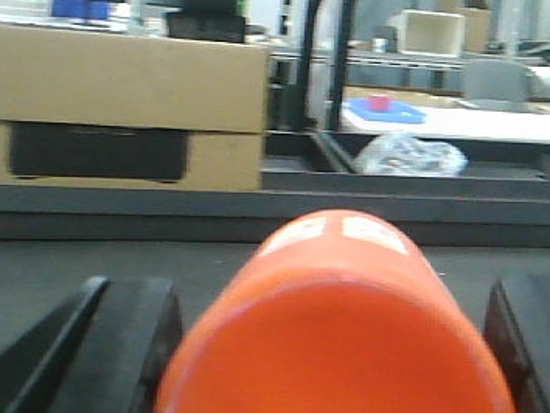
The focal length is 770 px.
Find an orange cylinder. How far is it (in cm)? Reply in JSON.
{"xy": [333, 385], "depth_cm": 9.3}
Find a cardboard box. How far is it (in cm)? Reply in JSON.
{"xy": [30, 106], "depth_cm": 109.4}
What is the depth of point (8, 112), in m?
1.090
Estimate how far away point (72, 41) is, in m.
1.085
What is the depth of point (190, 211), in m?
1.082
